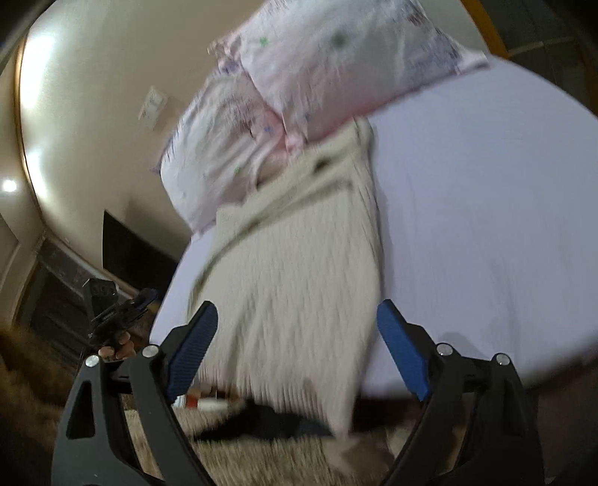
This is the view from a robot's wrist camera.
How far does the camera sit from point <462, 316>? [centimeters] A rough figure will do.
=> Point <462, 316> sits about 14 centimeters away.
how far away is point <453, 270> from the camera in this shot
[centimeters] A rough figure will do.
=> Depth: 16 centimeters.
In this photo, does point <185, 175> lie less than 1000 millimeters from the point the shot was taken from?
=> yep
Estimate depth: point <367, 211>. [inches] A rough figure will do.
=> Depth: 10 inches.
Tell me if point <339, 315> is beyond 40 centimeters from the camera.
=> nope
